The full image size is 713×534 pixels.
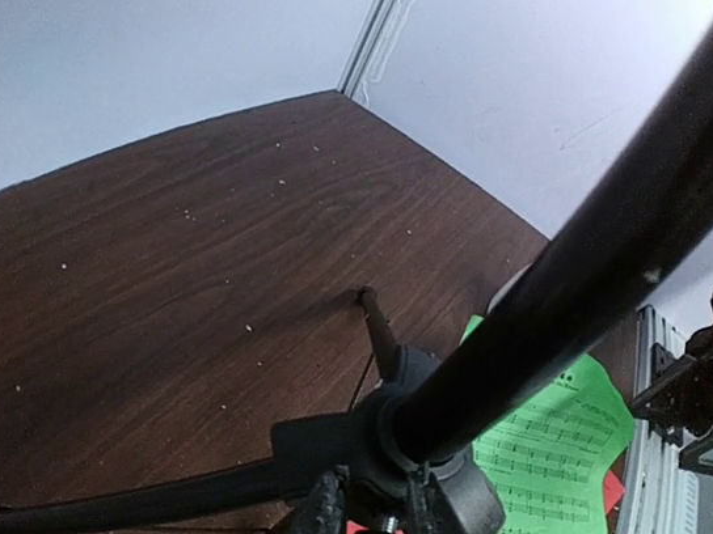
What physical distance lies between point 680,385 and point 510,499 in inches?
7.20

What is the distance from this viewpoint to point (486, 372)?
75mm

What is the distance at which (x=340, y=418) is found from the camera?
0.107 meters

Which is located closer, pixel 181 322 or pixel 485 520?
pixel 485 520

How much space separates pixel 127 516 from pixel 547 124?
2.516ft

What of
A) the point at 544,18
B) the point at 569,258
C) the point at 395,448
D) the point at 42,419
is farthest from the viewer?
the point at 544,18

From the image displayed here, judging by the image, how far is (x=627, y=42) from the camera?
1.787 feet

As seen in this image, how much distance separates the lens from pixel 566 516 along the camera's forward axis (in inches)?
13.25

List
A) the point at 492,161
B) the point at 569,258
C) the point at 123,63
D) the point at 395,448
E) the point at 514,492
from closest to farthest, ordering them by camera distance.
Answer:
1. the point at 569,258
2. the point at 395,448
3. the point at 514,492
4. the point at 123,63
5. the point at 492,161

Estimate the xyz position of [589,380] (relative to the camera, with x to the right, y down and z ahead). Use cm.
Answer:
(21.6, 10.6, 36.2)

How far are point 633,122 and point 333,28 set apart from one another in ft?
1.732

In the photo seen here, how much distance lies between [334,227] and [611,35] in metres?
0.538

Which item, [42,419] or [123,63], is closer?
[42,419]

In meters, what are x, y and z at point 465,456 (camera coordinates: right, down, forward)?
(0.028, 0.049, 0.105)

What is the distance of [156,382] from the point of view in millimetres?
304

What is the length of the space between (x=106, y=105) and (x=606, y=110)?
72.2 centimetres

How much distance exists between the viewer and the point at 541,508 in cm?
33.7

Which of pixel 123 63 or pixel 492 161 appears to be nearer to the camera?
pixel 123 63

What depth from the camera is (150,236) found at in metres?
0.397

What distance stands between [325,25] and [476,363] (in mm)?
720

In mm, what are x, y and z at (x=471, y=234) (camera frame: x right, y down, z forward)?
(163, -46, 613)

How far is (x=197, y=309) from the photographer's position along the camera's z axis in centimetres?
36.3

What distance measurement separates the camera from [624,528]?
34.7cm
